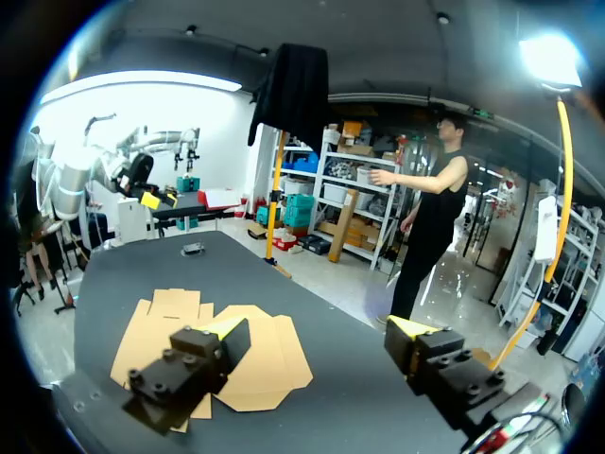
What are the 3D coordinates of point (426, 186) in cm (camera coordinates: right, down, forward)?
(57.8, -29.2, 89.3)

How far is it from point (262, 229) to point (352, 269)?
1525 millimetres

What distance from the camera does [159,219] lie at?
106.9 cm

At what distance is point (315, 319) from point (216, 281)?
309mm

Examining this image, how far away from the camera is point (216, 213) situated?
1474 mm

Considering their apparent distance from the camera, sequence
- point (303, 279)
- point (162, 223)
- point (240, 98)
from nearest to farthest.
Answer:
point (162, 223) → point (303, 279) → point (240, 98)

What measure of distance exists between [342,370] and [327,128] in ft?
10.947

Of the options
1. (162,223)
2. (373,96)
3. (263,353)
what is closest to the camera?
(263,353)

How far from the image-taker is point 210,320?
0.380 metres

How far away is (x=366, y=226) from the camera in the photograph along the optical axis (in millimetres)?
2609

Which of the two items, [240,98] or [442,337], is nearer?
[442,337]

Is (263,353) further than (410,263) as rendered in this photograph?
No

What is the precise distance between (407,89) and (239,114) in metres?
2.863

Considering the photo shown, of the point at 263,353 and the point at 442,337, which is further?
the point at 263,353

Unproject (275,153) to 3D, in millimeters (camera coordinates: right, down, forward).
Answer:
(-785, -1714, 3490)

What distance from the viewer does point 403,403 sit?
254mm

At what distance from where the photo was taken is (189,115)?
2177mm

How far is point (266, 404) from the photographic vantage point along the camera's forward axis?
0.234 meters

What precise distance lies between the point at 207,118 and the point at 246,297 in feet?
11.034

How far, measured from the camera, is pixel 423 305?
1924 mm

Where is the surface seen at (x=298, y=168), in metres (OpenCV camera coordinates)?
(-0.304, -1.243, 3.165)

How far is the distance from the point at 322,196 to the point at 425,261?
218.4 cm

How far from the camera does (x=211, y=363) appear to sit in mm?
64
